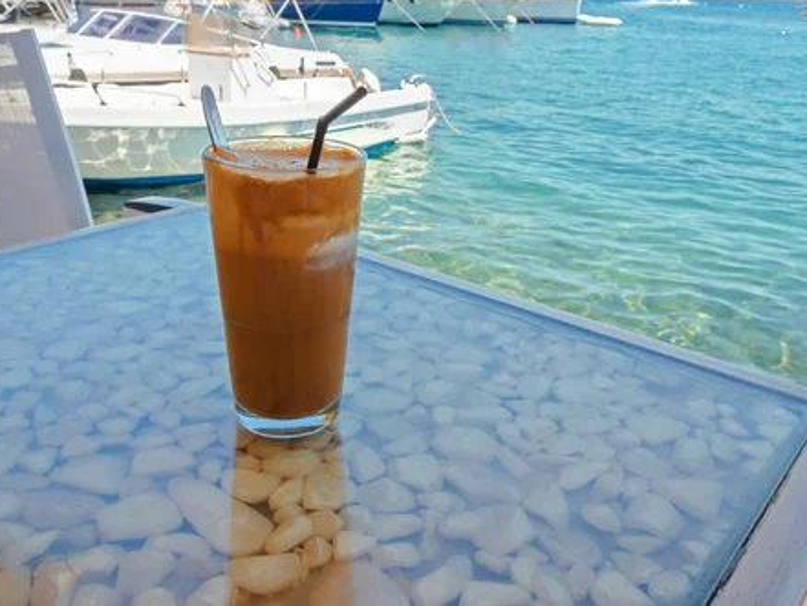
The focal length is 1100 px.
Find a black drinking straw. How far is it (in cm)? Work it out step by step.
Pixel: (330, 121)
Endpoints: (308, 171), (359, 85)
Apparent span = √((359 − 308)² + (171 − 85)²) = 100 px
Actual span ≈ 4.9 cm
Depth = focal length × actual span ÷ apparent span = 1100 × 4.9 ÷ 100 = 53.9 cm
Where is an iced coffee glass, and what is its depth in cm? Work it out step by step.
Pixel: (284, 273)
Endpoints: (280, 138), (288, 434)
Apparent span = √((288 − 280)² + (434 − 138)²) = 296 px
Actual span ≈ 14.9 cm
Depth = focal length × actual span ÷ apparent span = 1100 × 14.9 ÷ 296 = 55.4 cm
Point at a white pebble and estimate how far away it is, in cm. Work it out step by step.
Pixel: (465, 443)
Endpoints: (432, 440), (496, 447)
Apparent span = √((496 − 432)² + (447 − 440)²) = 64 px
Actual span ≈ 3.3 cm
Depth = focal length × actual span ÷ apparent span = 1100 × 3.3 ÷ 64 = 56.7 cm
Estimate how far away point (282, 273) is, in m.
0.549
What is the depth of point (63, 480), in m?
0.543
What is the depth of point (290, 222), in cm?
54.5
